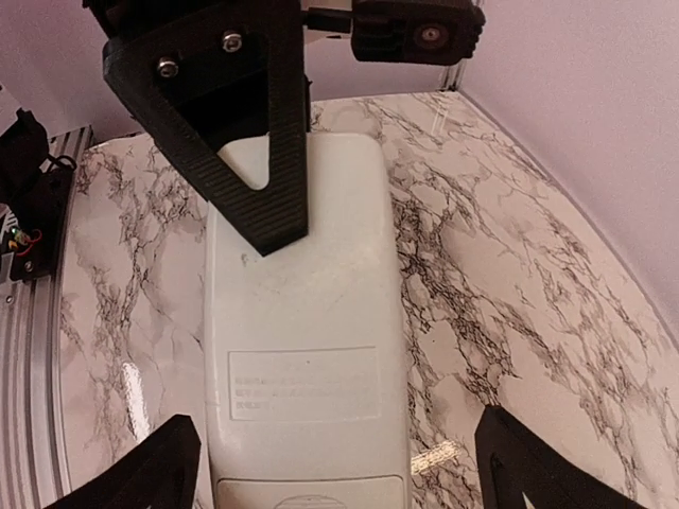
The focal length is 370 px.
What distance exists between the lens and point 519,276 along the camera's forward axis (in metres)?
0.39

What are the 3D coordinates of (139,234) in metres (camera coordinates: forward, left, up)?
(0.383, 0.221, 0.020)

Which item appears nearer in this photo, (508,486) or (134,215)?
(508,486)

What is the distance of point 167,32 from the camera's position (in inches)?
3.44

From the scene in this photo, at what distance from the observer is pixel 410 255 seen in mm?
396

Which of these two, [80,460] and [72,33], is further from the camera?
[72,33]

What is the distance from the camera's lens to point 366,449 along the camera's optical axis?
0.08 m

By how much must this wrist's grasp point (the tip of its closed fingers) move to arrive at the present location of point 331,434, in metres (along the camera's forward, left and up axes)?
(-0.011, 0.002, 0.006)

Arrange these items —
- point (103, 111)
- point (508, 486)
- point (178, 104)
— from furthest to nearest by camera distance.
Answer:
point (103, 111), point (178, 104), point (508, 486)

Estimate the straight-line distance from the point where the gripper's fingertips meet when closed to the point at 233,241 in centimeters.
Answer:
6.1

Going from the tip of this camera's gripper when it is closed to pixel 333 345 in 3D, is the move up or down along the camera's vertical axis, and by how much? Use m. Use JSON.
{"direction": "up", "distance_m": 0.028}

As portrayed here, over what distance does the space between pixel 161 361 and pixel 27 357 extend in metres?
0.16

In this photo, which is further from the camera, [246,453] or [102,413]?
[102,413]

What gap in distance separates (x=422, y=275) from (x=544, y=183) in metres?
0.31

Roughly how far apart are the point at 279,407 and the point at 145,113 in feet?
0.28

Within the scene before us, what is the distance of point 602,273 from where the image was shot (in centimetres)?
40.6

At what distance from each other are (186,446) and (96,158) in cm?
52.7

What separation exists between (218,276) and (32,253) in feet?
1.33

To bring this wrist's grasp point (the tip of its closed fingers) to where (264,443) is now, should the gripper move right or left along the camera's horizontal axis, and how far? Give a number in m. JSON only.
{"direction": "left", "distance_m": 0.019}

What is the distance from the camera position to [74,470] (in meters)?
0.22

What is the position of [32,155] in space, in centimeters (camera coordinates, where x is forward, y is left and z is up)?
(30.0, 33.0, 10.7)

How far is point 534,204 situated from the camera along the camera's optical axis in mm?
474

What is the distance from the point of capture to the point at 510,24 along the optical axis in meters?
0.52

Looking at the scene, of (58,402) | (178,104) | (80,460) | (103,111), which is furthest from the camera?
(103,111)

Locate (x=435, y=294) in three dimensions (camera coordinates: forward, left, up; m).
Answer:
(0.366, -0.108, -0.044)

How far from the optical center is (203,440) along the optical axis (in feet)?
0.85

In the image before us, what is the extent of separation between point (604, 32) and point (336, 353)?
1.947 ft
